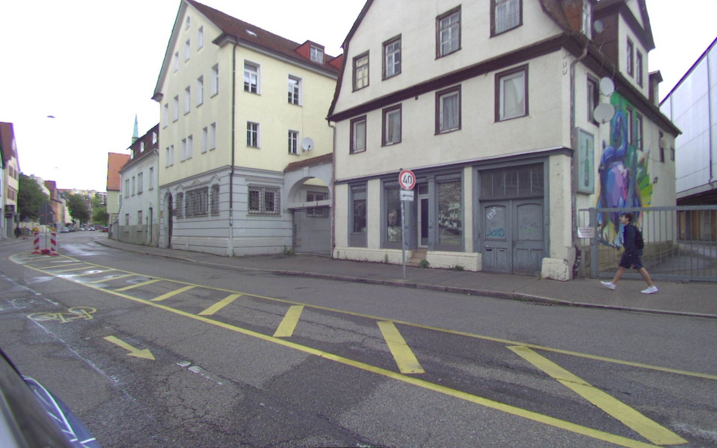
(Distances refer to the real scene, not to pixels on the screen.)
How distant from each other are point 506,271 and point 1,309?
1244cm

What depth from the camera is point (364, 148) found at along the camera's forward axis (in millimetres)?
16418

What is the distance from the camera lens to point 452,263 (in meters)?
12.9

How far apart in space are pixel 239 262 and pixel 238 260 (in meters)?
0.92

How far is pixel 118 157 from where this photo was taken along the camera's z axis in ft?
192

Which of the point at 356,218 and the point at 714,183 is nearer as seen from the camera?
the point at 356,218

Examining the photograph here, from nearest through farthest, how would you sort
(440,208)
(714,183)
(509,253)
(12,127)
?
(509,253) → (440,208) → (714,183) → (12,127)

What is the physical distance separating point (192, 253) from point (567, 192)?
1911 centimetres

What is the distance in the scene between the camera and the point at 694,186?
34937 millimetres

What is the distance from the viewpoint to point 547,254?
426 inches

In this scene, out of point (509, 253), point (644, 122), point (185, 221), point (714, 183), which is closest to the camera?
point (509, 253)

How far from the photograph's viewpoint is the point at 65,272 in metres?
13.0

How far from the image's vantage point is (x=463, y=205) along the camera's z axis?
12746mm

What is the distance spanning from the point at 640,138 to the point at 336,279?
13903 millimetres

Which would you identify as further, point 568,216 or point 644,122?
point 644,122

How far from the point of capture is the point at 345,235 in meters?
17.0

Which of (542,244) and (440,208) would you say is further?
(440,208)

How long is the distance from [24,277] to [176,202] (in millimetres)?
13418

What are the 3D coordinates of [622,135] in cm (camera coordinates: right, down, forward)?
(1028, -324, 1420)

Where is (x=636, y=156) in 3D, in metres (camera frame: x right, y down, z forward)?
(11.75, -2.66, 15.42)

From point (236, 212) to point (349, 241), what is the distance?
21.2 feet

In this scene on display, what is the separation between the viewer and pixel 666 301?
762 centimetres

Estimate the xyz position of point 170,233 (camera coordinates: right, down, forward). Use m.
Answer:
(-13.15, 0.79, 26.81)
